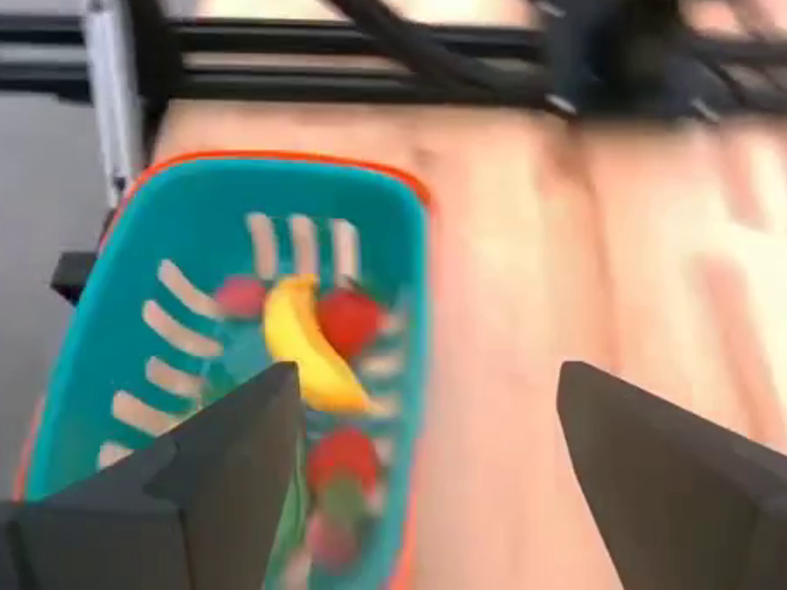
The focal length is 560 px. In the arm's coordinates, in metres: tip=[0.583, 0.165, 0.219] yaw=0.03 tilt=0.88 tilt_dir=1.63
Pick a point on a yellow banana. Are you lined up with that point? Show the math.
Yellow banana: at (303, 348)
Where the gripper would land if it went straight down: (420, 521)
Error right in the image ≈ -0.063 m
Error up in the image ≈ 0.086 m
Image right, in the arm's axes = (cos(yaw), sin(yaw)) = (cos(0.03), sin(0.03)) = (1.000, 0.030)
Image up, in the arm's axes = (-sin(yaw), cos(yaw)) = (-0.030, 1.000)
Move = error right × image right + error up × image up = -0.063 × (1.000, 0.030) + 0.086 × (-0.030, 1.000) = (-0.066, 0.084) m
New position = tip + move = (0.583, 0.165) + (-0.066, 0.084) = (0.517, 0.249) m
Distance to move = √((-0.066)² + 0.084²) = 0.107 m
Lined up (within 0.02 m)? 0.107 ≥ 0.02, so no
